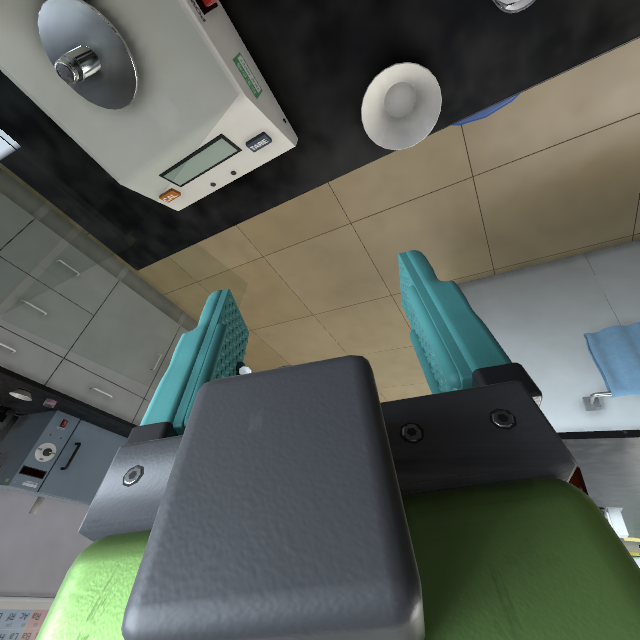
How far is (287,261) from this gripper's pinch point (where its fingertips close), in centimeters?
163.2

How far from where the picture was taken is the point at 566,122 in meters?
1.08

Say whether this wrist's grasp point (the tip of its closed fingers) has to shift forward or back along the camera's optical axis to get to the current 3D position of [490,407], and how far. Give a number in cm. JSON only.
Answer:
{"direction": "back", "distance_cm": 9.1}

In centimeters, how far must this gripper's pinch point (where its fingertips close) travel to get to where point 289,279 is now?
172.6

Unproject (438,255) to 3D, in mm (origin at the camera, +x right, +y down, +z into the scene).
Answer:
(571, -311, 1578)

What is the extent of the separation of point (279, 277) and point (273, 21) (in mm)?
1525

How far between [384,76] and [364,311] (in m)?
1.67

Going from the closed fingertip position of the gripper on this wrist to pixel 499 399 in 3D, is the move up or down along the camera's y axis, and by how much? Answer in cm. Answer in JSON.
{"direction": "down", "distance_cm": 2.8}

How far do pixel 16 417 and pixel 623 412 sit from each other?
290.1 centimetres

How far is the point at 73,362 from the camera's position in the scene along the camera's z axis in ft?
5.29

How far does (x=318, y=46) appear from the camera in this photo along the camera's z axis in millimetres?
359

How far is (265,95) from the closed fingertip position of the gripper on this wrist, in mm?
337

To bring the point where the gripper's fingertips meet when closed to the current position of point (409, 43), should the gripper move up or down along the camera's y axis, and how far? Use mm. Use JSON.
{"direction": "up", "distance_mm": 281}

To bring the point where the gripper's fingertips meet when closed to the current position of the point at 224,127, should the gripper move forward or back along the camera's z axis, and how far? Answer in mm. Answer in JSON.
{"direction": "forward", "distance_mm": 219}

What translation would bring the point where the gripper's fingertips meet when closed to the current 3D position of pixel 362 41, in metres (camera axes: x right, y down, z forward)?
(0.046, -0.286, 0.193)

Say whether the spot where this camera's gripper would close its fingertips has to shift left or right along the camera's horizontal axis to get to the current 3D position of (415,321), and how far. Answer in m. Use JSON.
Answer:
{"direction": "right", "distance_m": 0.039}

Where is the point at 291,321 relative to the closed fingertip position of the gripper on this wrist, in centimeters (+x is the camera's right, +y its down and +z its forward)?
(-18.9, 2.2, 202.3)

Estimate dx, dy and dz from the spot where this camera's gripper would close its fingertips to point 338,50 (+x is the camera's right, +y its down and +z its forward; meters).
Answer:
(0.021, -0.284, 0.202)

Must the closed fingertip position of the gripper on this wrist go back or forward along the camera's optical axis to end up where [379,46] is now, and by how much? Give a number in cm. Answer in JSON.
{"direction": "forward", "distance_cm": 19.4}

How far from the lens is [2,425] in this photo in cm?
175.0
